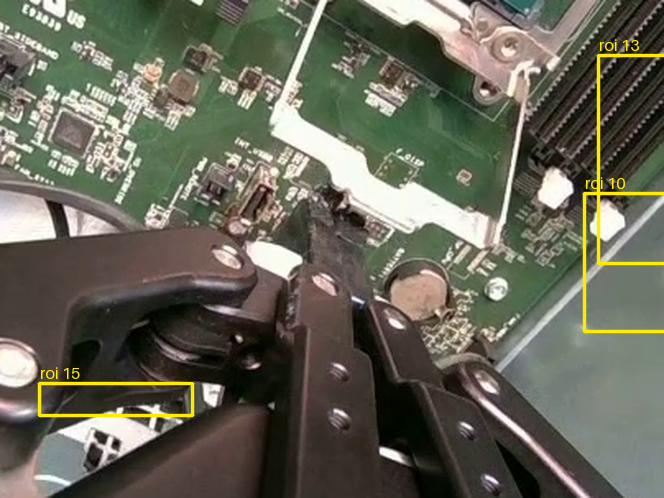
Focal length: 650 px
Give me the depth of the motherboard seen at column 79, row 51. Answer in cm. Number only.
18.3
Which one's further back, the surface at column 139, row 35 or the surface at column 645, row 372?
surface at column 645, row 372
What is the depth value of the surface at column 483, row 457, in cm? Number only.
9.2
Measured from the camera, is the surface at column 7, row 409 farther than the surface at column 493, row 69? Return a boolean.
False
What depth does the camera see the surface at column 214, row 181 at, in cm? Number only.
20.0
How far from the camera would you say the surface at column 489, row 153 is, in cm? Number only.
20.5
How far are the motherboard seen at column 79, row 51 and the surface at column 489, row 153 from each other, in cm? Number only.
12.5
